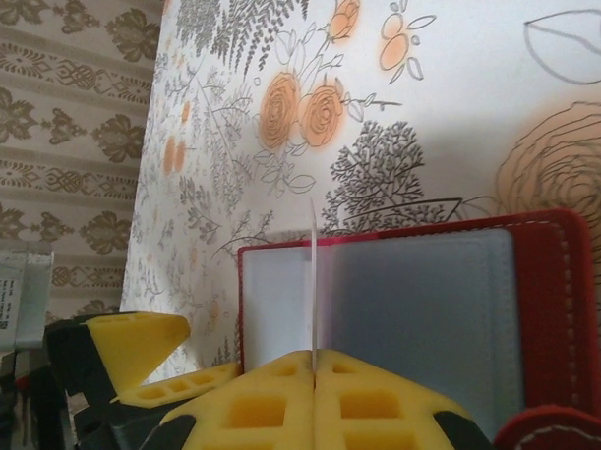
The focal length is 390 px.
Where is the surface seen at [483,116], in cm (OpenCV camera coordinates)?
(4.8, -2.9, 10.0)

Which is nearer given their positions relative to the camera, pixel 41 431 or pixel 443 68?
pixel 443 68

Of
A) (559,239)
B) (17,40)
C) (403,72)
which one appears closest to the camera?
(559,239)

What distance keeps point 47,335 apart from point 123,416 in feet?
0.371

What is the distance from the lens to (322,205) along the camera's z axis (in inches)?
6.21

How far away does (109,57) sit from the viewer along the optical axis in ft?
1.694

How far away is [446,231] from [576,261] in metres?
0.031

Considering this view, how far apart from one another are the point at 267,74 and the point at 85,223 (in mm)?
462

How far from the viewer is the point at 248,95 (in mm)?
229

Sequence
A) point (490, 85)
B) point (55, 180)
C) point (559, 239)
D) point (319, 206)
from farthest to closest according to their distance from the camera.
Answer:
1. point (55, 180)
2. point (319, 206)
3. point (490, 85)
4. point (559, 239)

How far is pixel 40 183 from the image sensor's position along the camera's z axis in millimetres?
518

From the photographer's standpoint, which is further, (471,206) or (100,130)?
(100,130)

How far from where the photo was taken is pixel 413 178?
0.118 m

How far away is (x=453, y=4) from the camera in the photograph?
111 millimetres

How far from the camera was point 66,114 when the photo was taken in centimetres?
51.1

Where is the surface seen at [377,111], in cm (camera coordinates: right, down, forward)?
(2.7, -4.0, 13.5)

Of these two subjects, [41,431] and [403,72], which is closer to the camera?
[403,72]

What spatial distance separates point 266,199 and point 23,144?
0.460 m

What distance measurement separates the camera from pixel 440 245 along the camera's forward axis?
0.315ft

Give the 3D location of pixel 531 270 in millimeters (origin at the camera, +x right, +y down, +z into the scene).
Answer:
(47, 9, 76)

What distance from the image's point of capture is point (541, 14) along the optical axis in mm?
89

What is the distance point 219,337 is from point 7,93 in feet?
1.495

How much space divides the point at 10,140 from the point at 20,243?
16.60 inches
